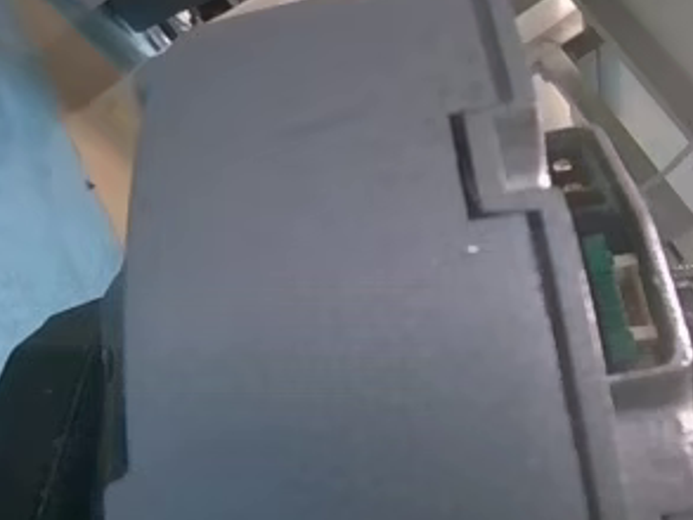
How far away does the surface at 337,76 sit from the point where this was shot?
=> about 2.9in
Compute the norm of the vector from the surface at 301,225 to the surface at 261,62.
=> about 0.7in
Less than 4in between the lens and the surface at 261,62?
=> yep
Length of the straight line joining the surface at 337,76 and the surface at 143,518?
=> about 1.4in
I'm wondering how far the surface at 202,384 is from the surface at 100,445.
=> about 0.6in
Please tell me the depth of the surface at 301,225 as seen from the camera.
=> about 2.6in
